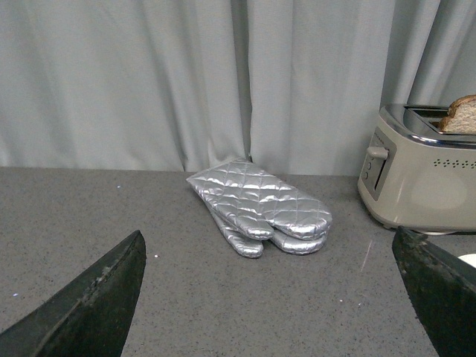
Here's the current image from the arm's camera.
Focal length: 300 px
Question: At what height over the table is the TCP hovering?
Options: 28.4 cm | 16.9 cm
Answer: 28.4 cm

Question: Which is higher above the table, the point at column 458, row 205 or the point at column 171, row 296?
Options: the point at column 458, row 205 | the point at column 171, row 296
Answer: the point at column 458, row 205

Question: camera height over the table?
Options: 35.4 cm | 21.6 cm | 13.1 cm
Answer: 35.4 cm

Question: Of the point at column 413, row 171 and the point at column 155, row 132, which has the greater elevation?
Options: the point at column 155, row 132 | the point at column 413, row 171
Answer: the point at column 413, row 171

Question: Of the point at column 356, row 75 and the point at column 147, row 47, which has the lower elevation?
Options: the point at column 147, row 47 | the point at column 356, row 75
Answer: the point at column 356, row 75

